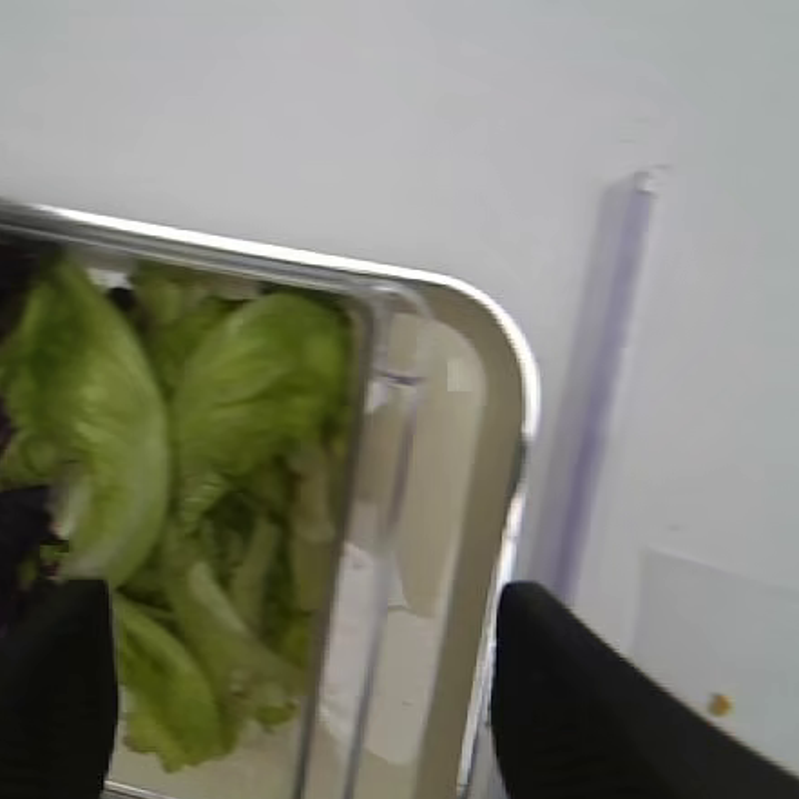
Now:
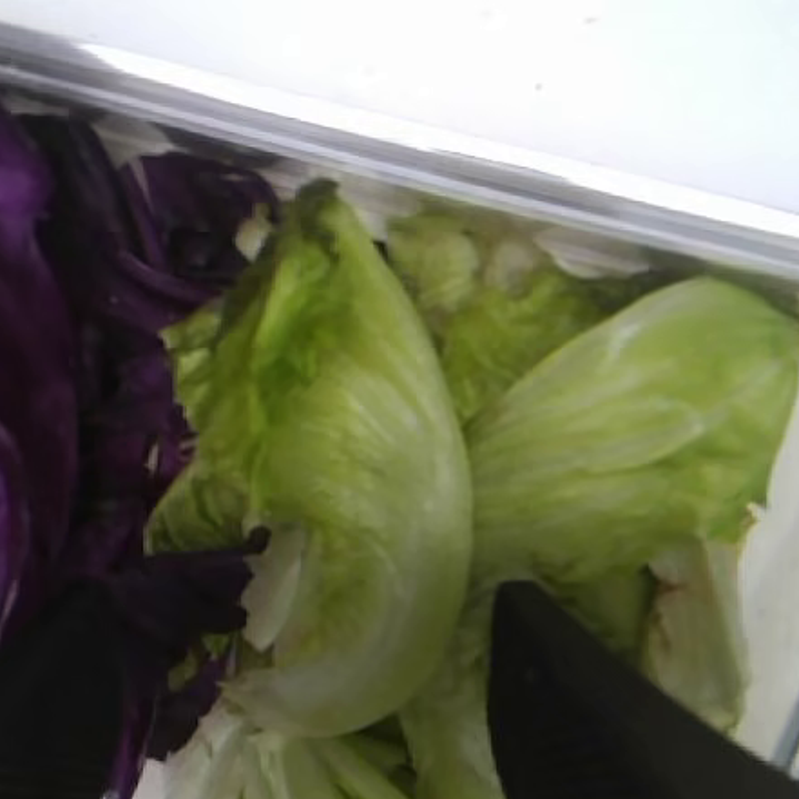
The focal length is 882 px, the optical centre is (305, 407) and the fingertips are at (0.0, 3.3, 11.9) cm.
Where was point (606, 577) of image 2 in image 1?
[257, 471]
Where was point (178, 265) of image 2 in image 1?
[0, 311]
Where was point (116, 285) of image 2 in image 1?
out of view
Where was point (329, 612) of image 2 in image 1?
[100, 508]
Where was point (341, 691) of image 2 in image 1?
[113, 556]
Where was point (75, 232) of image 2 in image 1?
out of view
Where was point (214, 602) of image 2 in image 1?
[37, 516]
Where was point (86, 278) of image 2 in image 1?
out of view
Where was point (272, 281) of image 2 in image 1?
[26, 303]
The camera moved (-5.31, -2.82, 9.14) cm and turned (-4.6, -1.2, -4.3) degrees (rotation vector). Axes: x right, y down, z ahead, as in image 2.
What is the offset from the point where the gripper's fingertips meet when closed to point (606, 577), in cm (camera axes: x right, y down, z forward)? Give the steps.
Match in image 1: (257, 471)
Lens distortion: small
Corrected for the turn = (257, 471) rotated by (4.6, 1.2, 4.3) degrees = (274, 397)
Shift in x = 274 - 606 = -332 px
Pixels from centre = 274 - 305 = -31 px
Depth = (focal length × move right - pixels from centre × move ahead) / shift = (882 × (-5.31) - (-31) × 9.14) / (-332) = (-4683.42 - (-283.34)) / (-332) = -4400.08 / (-332) = 13.3 cm
Right of the camera = (x - centre x) × depth / focal length = (606 - 305) × 13.3 / 882 = 4.5 cm
Down from the camera = (y - centre y) × depth / focal length = (577 - 407) × 13.3 / 882 = 2.6 cm
Offset = (right, down, depth) - fingertips = (4.5, 2.6, 13.3) - (0.0, 3.3, 11.9) = (4.5, -0.7, 1.4) cm
Between the fingers? no
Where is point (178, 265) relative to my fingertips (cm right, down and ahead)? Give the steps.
Match in image 1: (0, 311)
Lens distortion: small
Corrected for the turn = (0, 311) rotated by (4.6, 1.2, 4.3) degrees = (27, 217)
Shift in x = 27 - 178 = -151 px
Pixels from centre = 27 - 305 = -278 px
Depth = (focal length × move right - pixels from centre × move ahead) / shift = (882 × (-5.31) - (-278) × 9.14) / (-151) = (-4683.42 - (-2540.92)) / (-151) = -2142.5 / (-151) = 14.2 cm
Right of the camera = (x - centre x) × depth / focal length = (178 - 305) × 14.2 / 882 = -2.0 cm
Down from the camera = (y - centre y) × depth / focal length = (265 - 407) × 14.2 / 882 = -2.3 cm
Offset = (right, down, depth) - fingertips = (-2.0, -2.3, 14.2) - (0.0, 3.3, 11.9) = (-2.0, -5.6, 2.3) cm
Between the fingers? no
